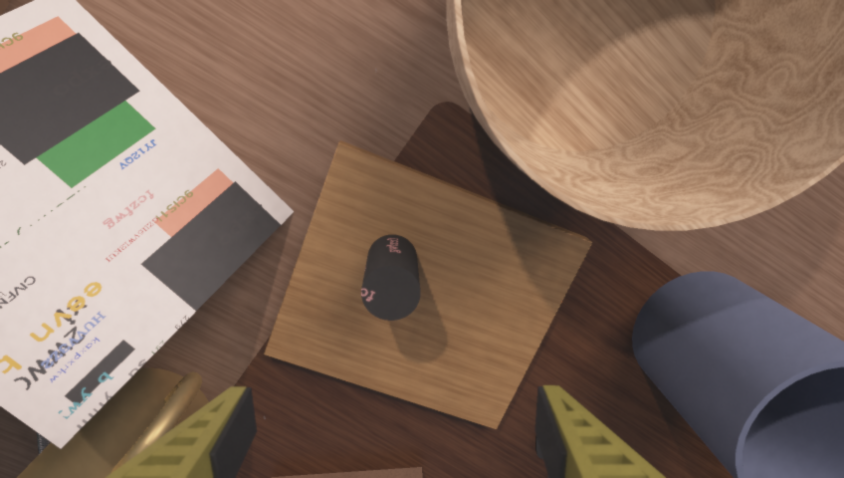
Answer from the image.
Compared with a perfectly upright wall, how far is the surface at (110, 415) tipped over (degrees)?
0°

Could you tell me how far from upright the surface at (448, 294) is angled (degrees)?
90°

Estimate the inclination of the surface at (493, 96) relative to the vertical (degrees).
90°

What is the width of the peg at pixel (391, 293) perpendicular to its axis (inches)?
1 inch

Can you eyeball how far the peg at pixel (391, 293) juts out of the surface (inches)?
2 inches

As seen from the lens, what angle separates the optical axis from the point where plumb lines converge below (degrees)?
17°

